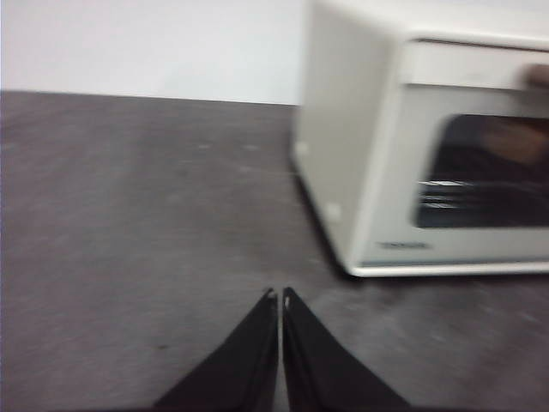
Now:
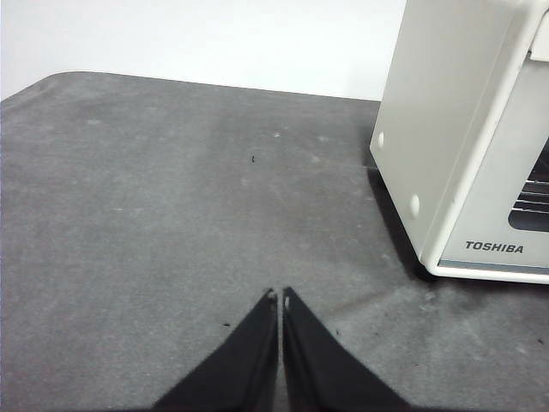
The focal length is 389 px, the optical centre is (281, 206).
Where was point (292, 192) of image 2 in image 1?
[223, 205]
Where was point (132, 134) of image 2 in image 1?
[50, 155]
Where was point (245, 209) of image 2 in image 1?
[177, 227]
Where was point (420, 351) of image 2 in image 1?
hidden
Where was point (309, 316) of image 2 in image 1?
on the gripper
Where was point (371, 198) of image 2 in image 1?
[298, 205]
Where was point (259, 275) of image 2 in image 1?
[195, 293]
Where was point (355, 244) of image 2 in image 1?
[286, 251]
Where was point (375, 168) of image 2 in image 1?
[300, 174]
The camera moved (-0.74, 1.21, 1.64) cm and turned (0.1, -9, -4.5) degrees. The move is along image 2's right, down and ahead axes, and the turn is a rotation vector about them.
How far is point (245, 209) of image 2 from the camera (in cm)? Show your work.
Match in image 1: (177, 227)
Lens distortion: small
Corrected for the turn = (177, 227) rotated by (-0.1, 9, 4.5) degrees = (239, 221)
Shift in y = 221 − 209 = 12 px
Pixels from centre = 221 − 206 = 15 px
Depth = (focal length × move down − pixels from centre × move ahead) / shift = (389 × 1.21 − 15 × 1.64) / 12 = (470.69 − 24.6) / 12 = 446.09 / 12 = 37.2 cm
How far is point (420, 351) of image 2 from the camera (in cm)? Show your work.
Match in image 1: hidden, so can't triangulate
Depth by eye ≈ 25.5 cm
